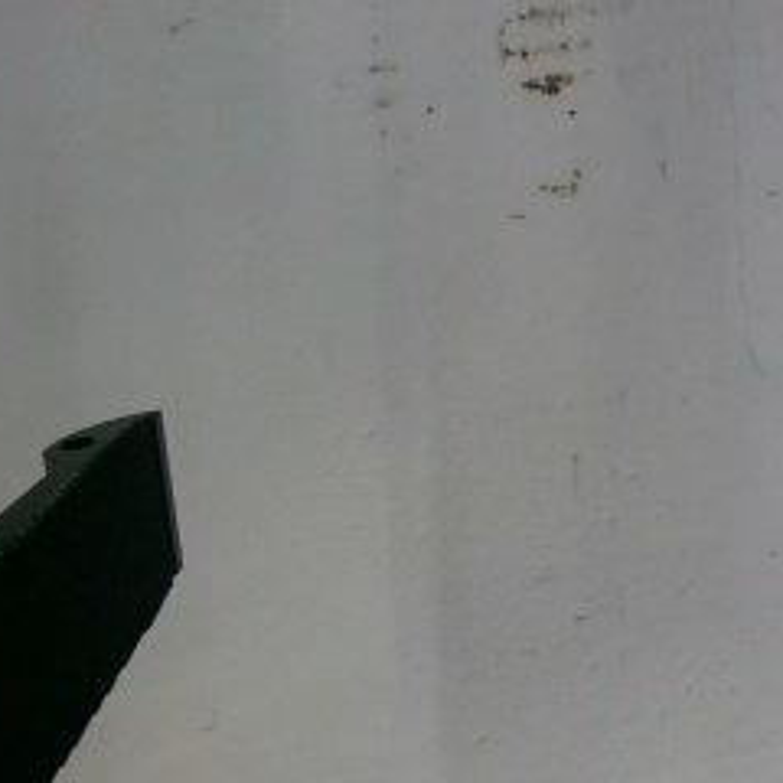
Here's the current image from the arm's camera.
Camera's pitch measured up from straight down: 7°
